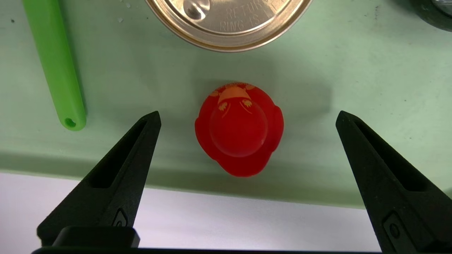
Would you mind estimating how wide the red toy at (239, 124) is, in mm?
~43 millimetres
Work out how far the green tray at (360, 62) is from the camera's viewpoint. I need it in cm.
~12.0 centimetres
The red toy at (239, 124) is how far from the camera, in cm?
~9.4 centimetres
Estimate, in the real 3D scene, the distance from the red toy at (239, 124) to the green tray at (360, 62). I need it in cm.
~7.8 centimetres
